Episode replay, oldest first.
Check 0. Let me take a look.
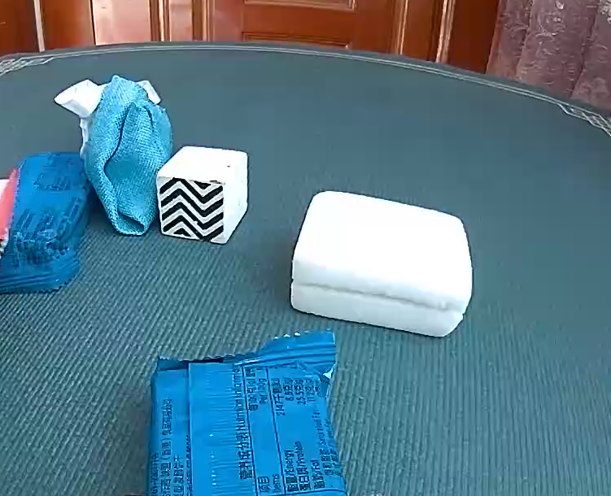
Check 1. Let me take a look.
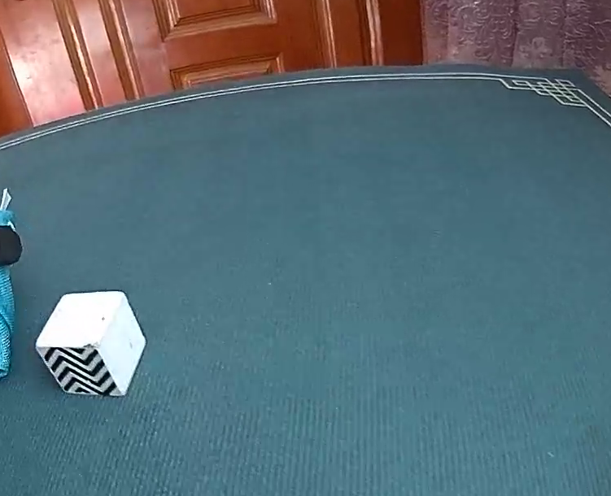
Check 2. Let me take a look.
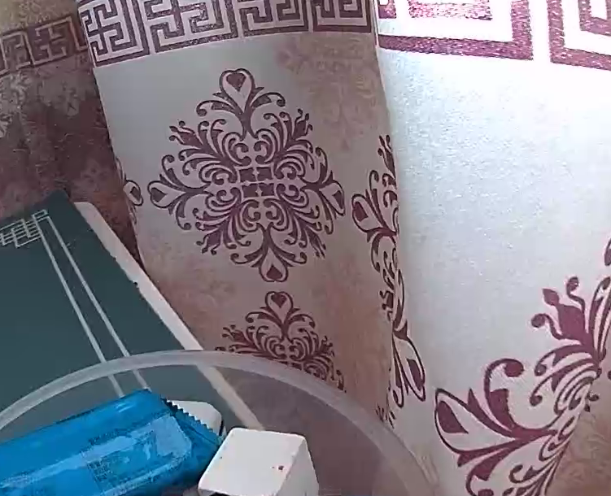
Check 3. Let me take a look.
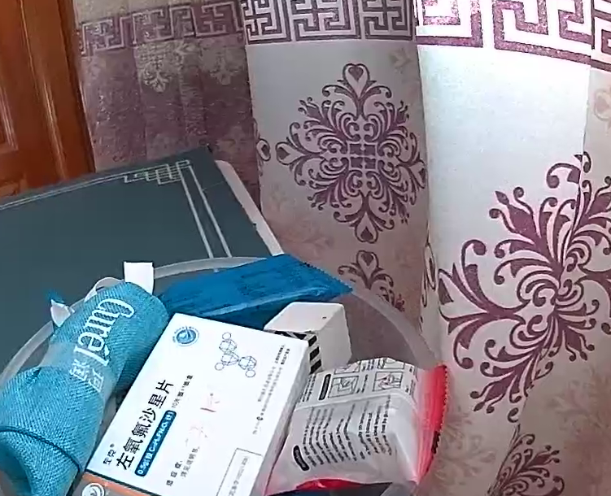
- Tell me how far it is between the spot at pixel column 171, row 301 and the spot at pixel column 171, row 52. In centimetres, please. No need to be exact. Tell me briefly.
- Looks like 46 cm.
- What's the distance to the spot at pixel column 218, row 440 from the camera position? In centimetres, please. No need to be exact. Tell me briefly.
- Approximately 17 cm.
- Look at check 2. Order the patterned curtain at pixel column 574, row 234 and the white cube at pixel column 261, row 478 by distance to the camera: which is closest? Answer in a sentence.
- I'd say the patterned curtain.
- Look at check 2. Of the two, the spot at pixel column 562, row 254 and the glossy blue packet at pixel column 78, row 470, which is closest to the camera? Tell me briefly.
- The spot at pixel column 562, row 254.
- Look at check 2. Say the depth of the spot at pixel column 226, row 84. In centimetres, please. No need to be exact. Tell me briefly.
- About 29 cm from the camera.
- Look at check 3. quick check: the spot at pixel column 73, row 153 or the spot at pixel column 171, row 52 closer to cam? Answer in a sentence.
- The spot at pixel column 171, row 52 is nearer the lens.
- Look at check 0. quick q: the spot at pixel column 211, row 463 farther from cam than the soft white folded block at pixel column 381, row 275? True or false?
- false
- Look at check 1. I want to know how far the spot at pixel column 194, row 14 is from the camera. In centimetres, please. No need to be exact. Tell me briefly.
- Estimated at 77 cm.
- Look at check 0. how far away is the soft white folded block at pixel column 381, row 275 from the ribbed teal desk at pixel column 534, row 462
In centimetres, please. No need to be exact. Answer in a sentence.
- They're about 8 cm apart.
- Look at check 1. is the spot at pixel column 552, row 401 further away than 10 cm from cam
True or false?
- true
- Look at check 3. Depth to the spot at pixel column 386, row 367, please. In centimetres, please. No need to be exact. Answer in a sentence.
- I'd say 19 cm.
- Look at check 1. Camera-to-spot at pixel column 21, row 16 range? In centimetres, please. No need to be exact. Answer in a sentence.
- I'd estimate 73 cm.
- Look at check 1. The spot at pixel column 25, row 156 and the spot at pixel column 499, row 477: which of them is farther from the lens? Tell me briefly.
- Looks like the spot at pixel column 25, row 156.
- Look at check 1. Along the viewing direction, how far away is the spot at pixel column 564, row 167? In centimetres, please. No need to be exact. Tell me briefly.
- Roughly 30 cm.
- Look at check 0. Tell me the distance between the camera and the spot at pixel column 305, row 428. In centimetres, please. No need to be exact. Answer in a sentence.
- It's 11 cm away.
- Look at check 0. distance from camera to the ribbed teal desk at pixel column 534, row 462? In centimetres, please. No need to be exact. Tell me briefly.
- Maybe 13 cm.
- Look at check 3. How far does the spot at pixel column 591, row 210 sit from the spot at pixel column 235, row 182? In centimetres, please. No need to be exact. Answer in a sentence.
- They're about 42 cm apart.
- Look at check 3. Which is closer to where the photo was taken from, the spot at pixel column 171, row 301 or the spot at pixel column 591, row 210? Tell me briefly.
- Closer: the spot at pixel column 591, row 210
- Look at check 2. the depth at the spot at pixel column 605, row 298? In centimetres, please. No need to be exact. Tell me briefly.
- 11 cm.
